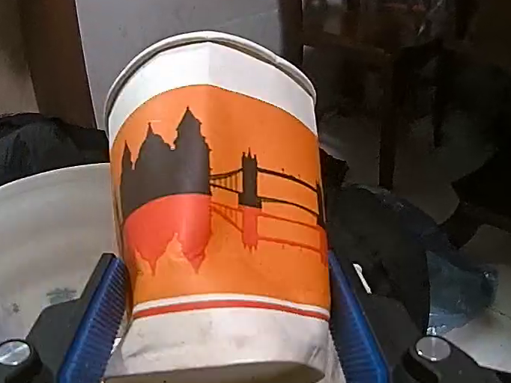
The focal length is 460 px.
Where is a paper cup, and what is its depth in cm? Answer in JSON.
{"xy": [218, 203], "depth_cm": 9.8}
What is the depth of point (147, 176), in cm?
10.4
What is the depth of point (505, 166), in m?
0.934
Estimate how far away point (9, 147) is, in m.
0.827
